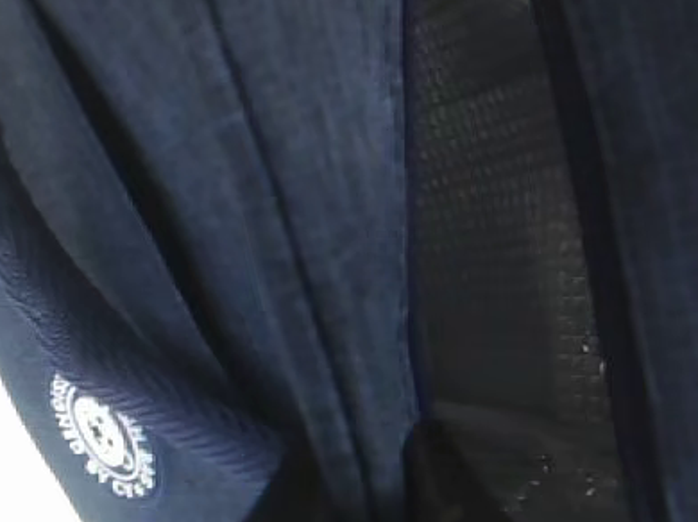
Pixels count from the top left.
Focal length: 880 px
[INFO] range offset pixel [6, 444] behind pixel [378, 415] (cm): 22.2
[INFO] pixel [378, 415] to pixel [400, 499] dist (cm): 0.9
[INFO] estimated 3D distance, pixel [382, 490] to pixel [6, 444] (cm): 26.1
